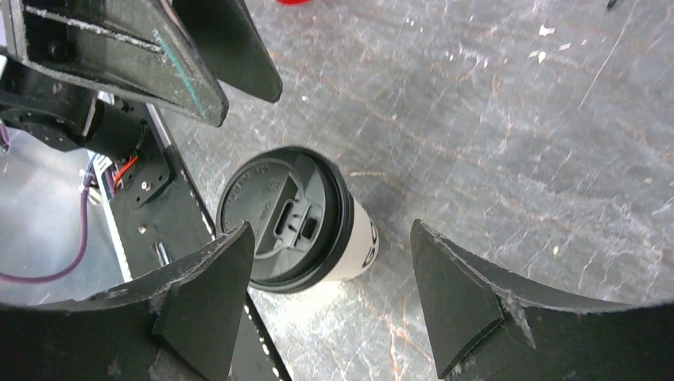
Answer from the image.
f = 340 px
### Which one is deeper in the image, the spot at pixel x=371, y=42 or the spot at pixel x=273, y=171?
The spot at pixel x=371, y=42

### Depth check: which is nearer the camera, the spot at pixel x=120, y=302 or the spot at pixel x=77, y=59?
The spot at pixel x=120, y=302

### Which one is more distant from the lens: the spot at pixel x=249, y=213 or the spot at pixel x=422, y=82?
The spot at pixel x=422, y=82

### How far is the spot at pixel x=371, y=42 to the spot at pixel x=249, y=213, in millimeters?
244 millimeters

### What distance separates the spot at pixel x=331, y=344 from the camera, in millimeters?
282 millimeters

### Distance, the spot at pixel x=273, y=171 to the spot at pixel x=422, y=82, in millimeters?
188 millimeters

### Quick check: how far is the spot at pixel x=331, y=344 from the spot at pixel x=77, y=59, in millimeters?
252 millimeters

